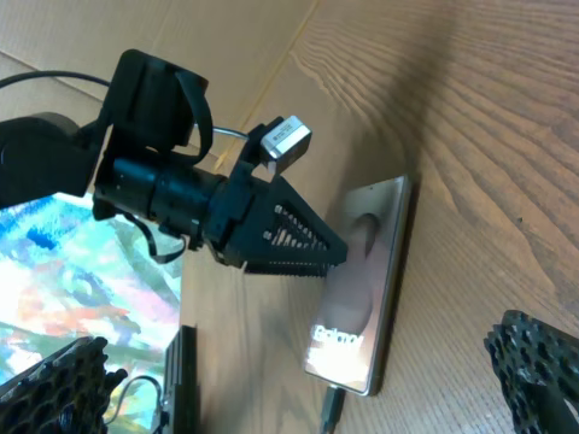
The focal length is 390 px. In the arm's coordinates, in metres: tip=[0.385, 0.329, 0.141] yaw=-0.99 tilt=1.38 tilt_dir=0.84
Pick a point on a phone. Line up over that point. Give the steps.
Phone: at (354, 320)
Going straight down, the gripper lands: below the picture
Gap right in the picture ≈ -0.098 m
Gap up in the picture ≈ 0.111 m
Picture right, in the arm's axes = (cos(yaw), sin(yaw)) = (cos(-0.99), sin(-0.99)) = (0.549, -0.836)
Picture up, in the arm's axes = (-sin(yaw), cos(yaw)) = (0.836, 0.549)
Move = gap right × picture right + gap up × picture up = -0.098 × (0.549, -0.836) + 0.111 × (0.836, 0.549) = (0.039, 0.143) m
Target = tip + move = (0.385, 0.329) + (0.039, 0.143) = (0.424, 0.472) m
Length of the move = √(0.039² + 0.143²) = 0.148 m
Lined up to begin with (within 0.02 m)? 0.148 ≥ 0.02, so no
